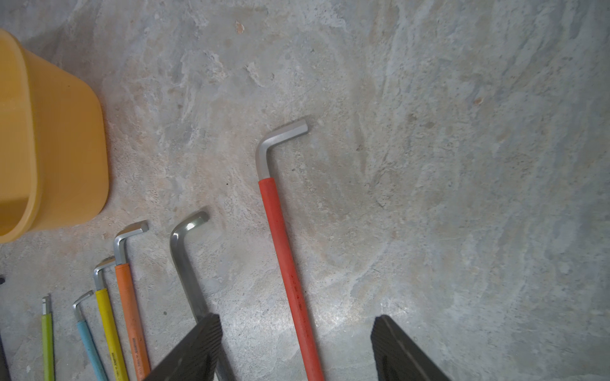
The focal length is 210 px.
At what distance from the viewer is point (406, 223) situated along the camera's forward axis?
166 millimetres

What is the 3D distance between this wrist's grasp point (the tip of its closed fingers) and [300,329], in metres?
0.093

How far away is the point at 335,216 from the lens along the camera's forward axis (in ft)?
0.583

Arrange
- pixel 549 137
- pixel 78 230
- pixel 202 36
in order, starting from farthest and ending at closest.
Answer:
pixel 78 230 > pixel 202 36 > pixel 549 137

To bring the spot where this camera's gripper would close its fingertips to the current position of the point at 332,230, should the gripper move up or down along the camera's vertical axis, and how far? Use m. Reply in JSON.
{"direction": "up", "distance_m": 0.026}

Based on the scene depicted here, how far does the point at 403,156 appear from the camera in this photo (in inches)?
6.52

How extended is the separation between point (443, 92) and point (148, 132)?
0.870ft

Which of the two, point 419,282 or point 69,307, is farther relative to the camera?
point 69,307

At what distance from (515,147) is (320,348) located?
0.205 m

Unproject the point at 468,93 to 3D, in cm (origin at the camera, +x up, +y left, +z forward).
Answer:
(7.1, -12.4, 15.5)

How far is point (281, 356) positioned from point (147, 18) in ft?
1.086

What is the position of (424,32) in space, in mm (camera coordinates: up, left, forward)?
(117, -96, 161)

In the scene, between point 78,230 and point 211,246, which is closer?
point 211,246

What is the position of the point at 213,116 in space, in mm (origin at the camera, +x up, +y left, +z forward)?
(72, 79, 201)

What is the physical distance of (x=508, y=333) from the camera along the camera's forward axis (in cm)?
15.2

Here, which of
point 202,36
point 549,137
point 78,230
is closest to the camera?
point 549,137

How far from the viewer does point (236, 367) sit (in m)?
0.200

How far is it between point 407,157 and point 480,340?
0.135 meters

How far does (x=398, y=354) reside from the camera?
0.071 meters

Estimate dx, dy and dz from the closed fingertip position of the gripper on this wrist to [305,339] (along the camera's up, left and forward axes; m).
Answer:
(-0.057, -0.006, 0.080)

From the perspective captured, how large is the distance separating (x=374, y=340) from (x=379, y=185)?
0.107 metres

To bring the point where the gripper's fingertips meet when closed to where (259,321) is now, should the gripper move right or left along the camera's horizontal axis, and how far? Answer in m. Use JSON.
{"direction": "left", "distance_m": 0.035}

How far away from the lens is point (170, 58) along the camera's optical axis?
0.688 feet

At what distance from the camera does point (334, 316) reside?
17.9 cm

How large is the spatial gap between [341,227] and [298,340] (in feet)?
0.329

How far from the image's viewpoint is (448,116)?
158mm

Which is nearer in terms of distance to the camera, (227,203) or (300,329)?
(300,329)
